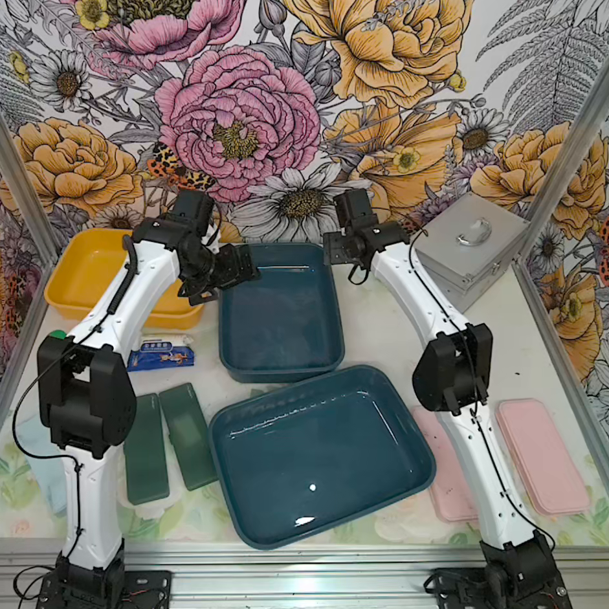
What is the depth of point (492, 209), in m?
1.11
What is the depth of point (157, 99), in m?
0.97
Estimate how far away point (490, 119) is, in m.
1.01
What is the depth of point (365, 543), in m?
0.81
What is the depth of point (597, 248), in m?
1.00
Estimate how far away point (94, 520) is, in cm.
61.2
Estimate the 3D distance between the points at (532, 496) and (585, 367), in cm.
35.5
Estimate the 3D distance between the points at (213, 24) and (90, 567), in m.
0.88
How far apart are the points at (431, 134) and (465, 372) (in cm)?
55.7
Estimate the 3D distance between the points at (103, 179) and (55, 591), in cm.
80.6
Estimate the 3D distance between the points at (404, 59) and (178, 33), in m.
0.42
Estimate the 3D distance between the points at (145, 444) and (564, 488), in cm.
73.6
